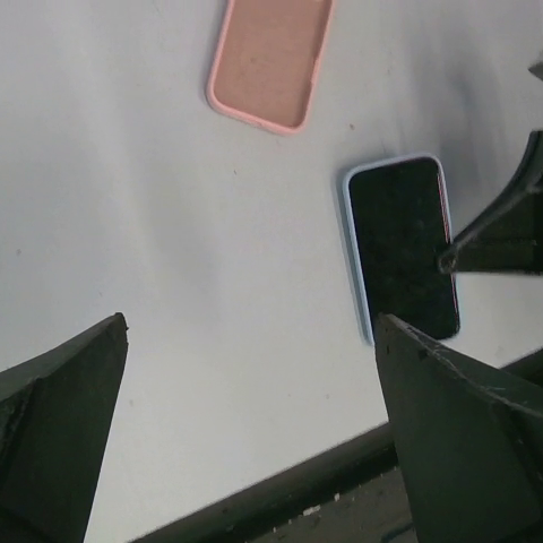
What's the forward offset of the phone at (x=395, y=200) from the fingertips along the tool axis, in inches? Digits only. 7.4
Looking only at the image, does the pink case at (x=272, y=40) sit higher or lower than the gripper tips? higher
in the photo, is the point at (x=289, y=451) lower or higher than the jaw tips lower
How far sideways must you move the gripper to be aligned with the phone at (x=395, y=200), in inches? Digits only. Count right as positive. +4.5
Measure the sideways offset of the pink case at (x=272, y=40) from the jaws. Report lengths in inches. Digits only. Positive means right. +0.6
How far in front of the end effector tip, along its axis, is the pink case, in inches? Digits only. 9.9
